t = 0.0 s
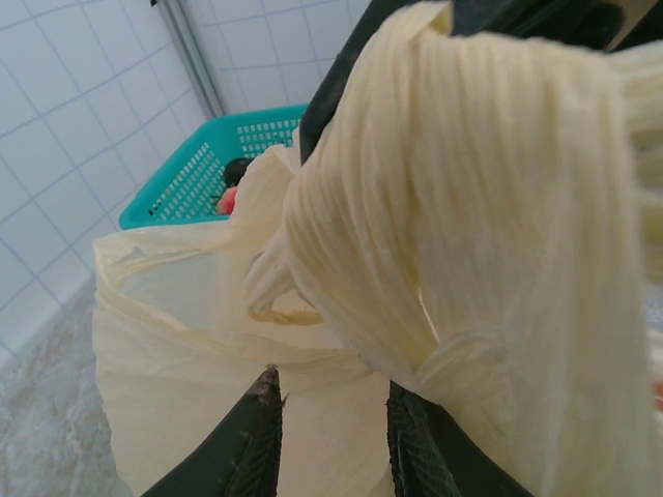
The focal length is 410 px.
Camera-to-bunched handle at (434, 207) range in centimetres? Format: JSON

{"value_cm": 5.4}

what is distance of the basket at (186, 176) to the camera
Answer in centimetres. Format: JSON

{"value_cm": 53.3}

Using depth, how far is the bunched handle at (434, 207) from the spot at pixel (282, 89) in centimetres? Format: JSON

{"value_cm": 75.6}

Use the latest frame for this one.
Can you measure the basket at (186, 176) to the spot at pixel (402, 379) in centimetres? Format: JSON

{"value_cm": 51.2}

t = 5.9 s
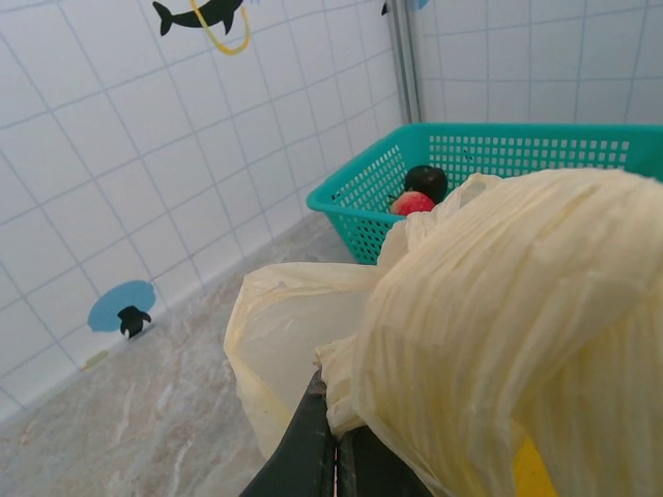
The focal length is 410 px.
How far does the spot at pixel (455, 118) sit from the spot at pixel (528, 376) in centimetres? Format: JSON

{"value_cm": 79.6}

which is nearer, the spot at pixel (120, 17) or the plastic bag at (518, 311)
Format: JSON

{"value": "plastic bag at (518, 311)"}

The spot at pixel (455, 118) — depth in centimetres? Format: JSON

{"value_cm": 78.1}

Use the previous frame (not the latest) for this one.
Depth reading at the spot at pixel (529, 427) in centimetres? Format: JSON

{"value_cm": 7.1}

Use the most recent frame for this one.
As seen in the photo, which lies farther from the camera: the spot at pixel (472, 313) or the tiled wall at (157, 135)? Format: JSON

{"value": "tiled wall at (157, 135)"}

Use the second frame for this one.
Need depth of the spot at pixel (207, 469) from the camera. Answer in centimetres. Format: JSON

{"value_cm": 35.0}

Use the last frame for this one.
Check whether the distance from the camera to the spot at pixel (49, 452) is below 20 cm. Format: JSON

{"value": false}

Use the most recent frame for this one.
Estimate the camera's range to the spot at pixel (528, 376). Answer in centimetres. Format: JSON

{"value_cm": 6.4}

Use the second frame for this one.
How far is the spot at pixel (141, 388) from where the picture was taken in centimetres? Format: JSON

{"value_cm": 44.8}

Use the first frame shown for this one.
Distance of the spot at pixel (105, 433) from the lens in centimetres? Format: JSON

{"value_cm": 36.4}

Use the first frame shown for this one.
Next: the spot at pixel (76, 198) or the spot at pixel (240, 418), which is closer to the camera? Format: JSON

{"value": "spot at pixel (240, 418)"}

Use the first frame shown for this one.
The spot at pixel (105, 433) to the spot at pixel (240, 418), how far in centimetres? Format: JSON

{"value_cm": 37.5}

